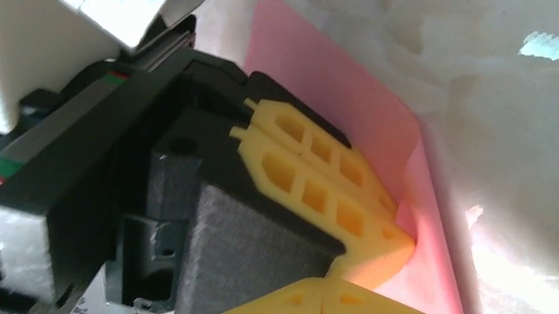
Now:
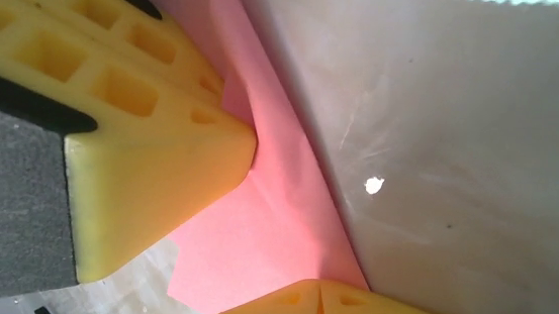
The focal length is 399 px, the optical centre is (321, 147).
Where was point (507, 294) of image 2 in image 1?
out of view
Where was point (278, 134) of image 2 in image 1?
[435, 255]
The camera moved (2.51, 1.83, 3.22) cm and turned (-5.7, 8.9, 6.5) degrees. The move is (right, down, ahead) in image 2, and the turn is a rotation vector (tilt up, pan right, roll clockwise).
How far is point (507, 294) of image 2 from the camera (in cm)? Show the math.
Same point in image 1: out of view, so can't triangulate
Depth by eye ≈ 6.2 cm
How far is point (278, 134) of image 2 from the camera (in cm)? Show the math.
Same point in image 1: (435, 255)
Lens distortion: small
Without the rotation = (435, 255) rotated by (5.7, -8.9, -6.5) degrees = (377, 201)
Disparity in x = 377 - 278 = 99 px
Pixels from centre = 377 - 321 = 56 px
Depth = (focal length × move right - pixels from centre × move ahead) / disparity = (399 × 2.51 - 56 × 3.22) / 99 = (1001.49 - 180.32) / 99 = 821.17 / 99 = 8.3 cm
